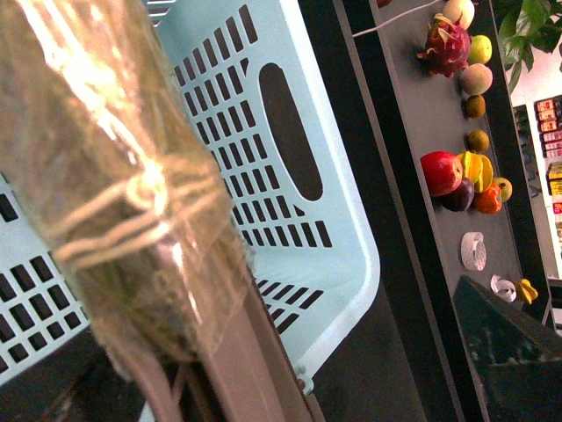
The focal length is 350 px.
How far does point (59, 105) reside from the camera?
6.5 cm

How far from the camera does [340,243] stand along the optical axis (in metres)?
0.285

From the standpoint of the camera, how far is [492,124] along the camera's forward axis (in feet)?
3.723

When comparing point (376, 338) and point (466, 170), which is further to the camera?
point (466, 170)

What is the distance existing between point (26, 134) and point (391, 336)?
2.195ft

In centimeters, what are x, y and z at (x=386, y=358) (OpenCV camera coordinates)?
(19.1, 25.6, 62.7)

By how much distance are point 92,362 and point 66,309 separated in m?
0.262

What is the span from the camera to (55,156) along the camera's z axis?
0.068 meters

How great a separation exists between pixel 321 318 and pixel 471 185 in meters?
0.698

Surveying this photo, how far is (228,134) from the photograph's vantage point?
30.6 centimetres

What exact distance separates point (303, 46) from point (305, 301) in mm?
190

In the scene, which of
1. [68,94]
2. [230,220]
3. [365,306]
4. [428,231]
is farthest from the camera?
[428,231]

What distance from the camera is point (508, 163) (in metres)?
1.160

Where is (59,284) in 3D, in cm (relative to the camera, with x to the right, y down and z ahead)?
(-18.4, 5.7, 28.9)

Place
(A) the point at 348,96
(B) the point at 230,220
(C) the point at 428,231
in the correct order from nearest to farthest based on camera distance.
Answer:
1. (B) the point at 230,220
2. (A) the point at 348,96
3. (C) the point at 428,231

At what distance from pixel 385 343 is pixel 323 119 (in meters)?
0.503

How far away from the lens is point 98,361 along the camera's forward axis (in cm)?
7.7

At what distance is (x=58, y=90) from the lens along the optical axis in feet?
0.212

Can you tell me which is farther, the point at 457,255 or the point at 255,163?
the point at 457,255

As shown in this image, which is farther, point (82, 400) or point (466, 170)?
point (466, 170)

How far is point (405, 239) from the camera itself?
1.905 feet

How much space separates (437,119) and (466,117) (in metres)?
0.213

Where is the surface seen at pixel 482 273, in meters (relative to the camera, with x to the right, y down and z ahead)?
(0.587, 0.168, 1.011)
